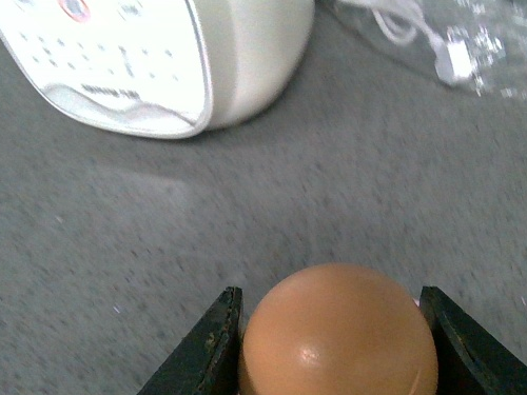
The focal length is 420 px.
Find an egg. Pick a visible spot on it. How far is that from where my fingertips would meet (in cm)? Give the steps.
Where the fingertips would meet: pixel (320, 301), depth ≈ 10.0 cm
Egg: pixel (336, 370), depth ≈ 7.2 cm
Forward = object depth − fingertip depth = 7.2 − 10.0 = -2.8 cm
Right of the fingertips ≈ 0.1 cm
Down from the fingertips ≈ 0.6 cm
Straight-line distance = √(forward² + right² + down²) = √((-2.8)² + 0.1² + 0.6²) = 2.9 cm
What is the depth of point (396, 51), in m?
0.397
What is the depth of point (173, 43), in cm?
24.2
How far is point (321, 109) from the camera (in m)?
0.352
